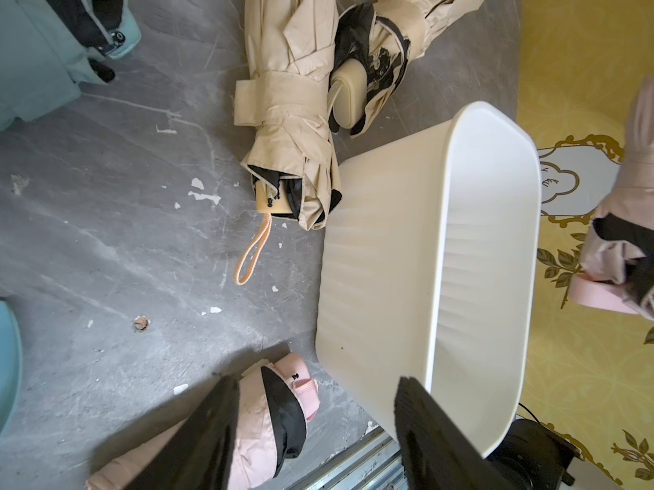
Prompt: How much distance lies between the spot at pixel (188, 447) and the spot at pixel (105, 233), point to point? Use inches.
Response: Somewhere around 6.4 inches.

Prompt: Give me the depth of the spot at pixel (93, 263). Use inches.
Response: That's 6.6 inches.

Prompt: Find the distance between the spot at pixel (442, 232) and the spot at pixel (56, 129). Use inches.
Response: Approximately 9.3 inches.

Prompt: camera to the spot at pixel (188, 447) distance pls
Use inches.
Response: Approximately 2.6 inches.

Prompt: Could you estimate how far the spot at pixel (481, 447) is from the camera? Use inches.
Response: That's 9.2 inches.

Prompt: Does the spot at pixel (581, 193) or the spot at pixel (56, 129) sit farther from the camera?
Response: My answer is the spot at pixel (581, 193).

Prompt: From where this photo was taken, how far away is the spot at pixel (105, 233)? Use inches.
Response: 6.7 inches, roughly.

